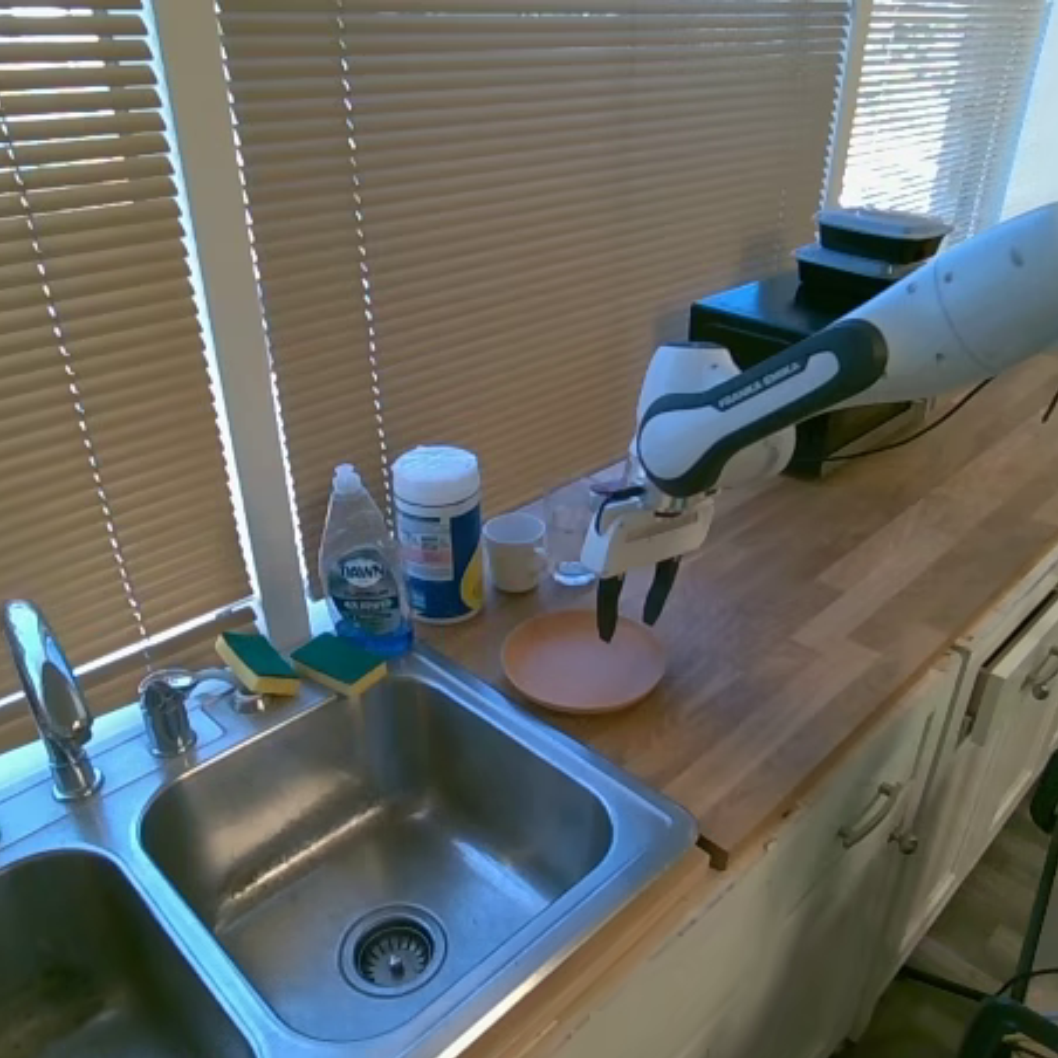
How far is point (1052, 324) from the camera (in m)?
0.706
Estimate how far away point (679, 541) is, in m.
1.109
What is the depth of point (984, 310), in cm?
72.0
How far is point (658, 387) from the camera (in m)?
0.988
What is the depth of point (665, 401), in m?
0.896
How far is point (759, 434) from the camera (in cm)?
83.3
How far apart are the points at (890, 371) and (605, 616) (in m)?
0.442
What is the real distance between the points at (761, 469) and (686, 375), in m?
0.126
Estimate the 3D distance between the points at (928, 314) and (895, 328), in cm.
2.6
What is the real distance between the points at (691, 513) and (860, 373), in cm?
35.9
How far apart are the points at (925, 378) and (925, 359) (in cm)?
1.7
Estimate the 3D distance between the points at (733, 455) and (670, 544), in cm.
24.7
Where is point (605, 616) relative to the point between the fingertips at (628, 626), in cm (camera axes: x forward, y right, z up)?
-4.6, -3.3, 1.4
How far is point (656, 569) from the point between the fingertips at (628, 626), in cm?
7.6
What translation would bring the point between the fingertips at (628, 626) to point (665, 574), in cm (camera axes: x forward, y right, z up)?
-0.6, 4.5, 6.2
